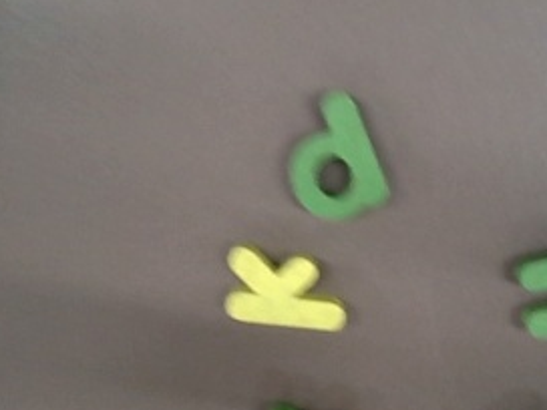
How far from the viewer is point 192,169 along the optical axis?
0.743 feet

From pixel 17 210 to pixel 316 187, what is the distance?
0.089m

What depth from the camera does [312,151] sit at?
21.6 centimetres

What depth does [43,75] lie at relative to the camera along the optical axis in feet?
0.735

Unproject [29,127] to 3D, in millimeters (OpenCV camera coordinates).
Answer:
(-70, -22, 227)

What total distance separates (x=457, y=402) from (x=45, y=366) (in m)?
0.128

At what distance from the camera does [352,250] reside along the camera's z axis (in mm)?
228

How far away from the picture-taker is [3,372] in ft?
0.793

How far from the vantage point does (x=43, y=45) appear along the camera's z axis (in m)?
0.223

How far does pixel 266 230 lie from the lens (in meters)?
0.228

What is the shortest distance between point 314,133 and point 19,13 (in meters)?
0.089

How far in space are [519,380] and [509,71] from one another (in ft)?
0.301

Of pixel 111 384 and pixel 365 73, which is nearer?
pixel 365 73

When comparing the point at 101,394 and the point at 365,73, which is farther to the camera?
the point at 101,394

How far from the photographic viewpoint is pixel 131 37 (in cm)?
22.1

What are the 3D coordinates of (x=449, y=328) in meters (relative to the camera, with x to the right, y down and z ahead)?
(0.053, 0.037, 0.230)

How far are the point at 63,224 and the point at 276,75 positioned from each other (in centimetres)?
7.6

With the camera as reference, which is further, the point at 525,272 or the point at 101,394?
the point at 101,394

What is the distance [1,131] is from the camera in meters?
0.228

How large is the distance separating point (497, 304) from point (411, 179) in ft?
0.150

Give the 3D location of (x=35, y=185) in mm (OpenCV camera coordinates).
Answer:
(-70, -5, 230)
